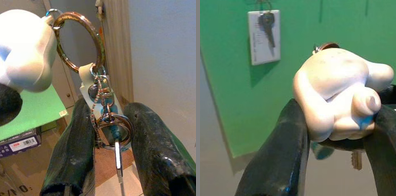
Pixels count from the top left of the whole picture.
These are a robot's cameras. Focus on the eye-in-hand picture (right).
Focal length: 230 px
How wide must the gripper open to fit around the white charm at (335, 93)? In mm, please.

36 mm

depth of the white charm at (335, 93)
In mm, please.

92 mm

